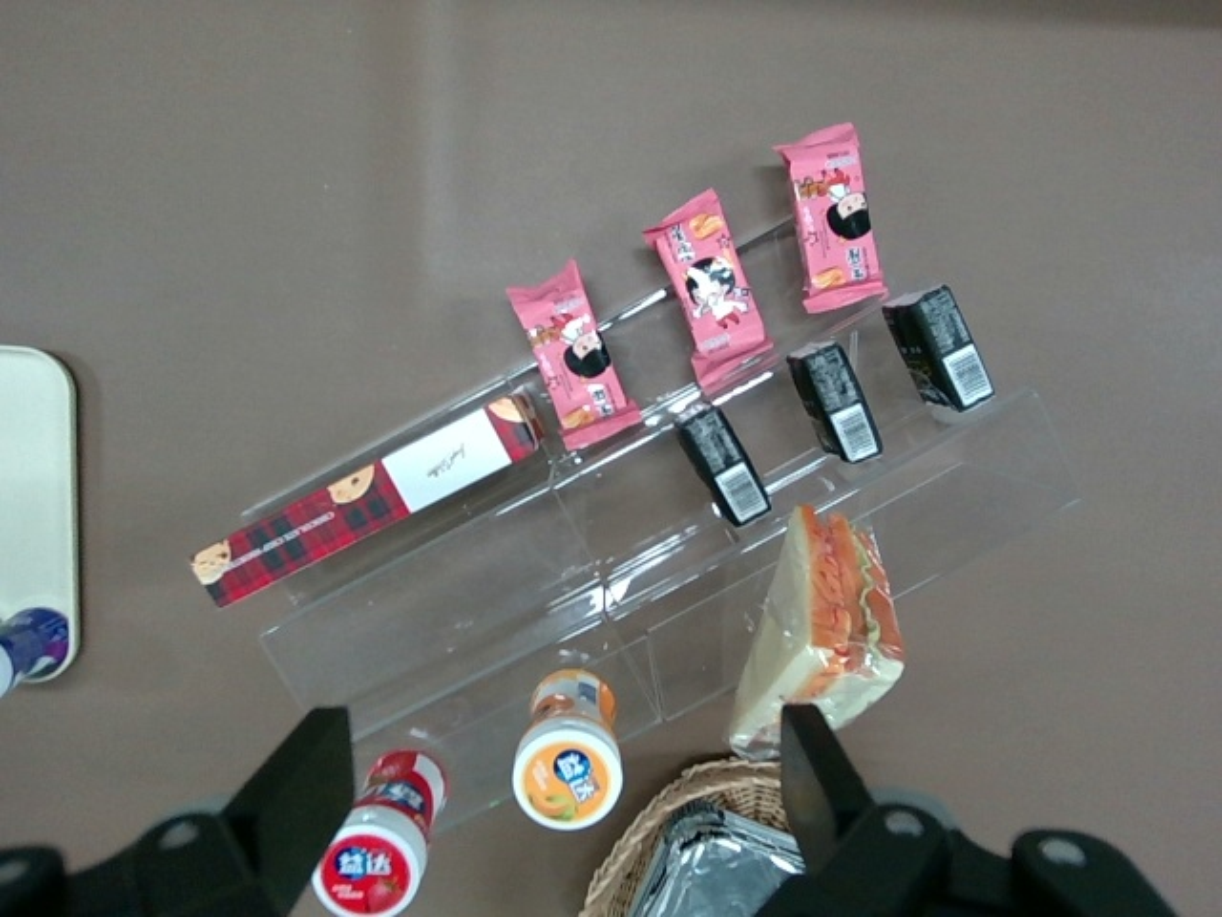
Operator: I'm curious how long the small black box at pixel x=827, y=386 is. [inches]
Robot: Roughly 2.9 in at its longest.
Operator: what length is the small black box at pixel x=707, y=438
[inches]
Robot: I'd say 3.0 in.
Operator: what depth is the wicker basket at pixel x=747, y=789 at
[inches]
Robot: It's roughly 22.2 in from the lens.
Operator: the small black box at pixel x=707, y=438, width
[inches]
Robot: That'd be about 1.2 in.
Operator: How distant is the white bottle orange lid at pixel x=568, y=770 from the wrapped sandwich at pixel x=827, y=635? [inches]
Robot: Best guess: 5.7 in.
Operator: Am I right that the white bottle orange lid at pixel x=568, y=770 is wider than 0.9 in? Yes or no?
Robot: yes
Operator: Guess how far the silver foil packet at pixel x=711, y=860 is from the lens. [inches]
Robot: Looks like 21.4 in.
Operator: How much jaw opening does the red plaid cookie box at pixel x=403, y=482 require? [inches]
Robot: Maybe 1.6 in.
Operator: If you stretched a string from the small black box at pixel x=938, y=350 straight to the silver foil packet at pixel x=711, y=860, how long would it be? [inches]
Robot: Straight line: 15.7 in.
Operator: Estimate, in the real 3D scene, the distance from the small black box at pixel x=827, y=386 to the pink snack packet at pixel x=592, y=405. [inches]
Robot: 6.4 in or so.
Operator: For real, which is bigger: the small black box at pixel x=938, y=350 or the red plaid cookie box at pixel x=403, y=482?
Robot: Probably the red plaid cookie box.
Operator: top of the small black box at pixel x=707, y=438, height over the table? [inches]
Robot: It reaches 5.6 in.
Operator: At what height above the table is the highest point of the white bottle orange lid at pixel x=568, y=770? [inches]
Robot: Its top is 9.1 in up.
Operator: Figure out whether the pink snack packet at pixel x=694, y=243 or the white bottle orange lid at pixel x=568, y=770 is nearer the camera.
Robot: It's the white bottle orange lid.
